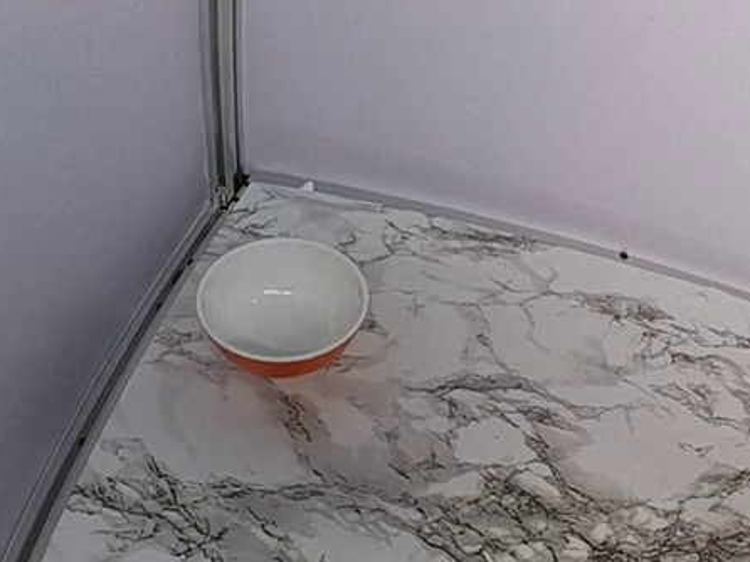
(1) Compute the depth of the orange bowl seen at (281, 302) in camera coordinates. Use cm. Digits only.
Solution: 41.4
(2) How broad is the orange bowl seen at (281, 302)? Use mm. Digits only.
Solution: 116
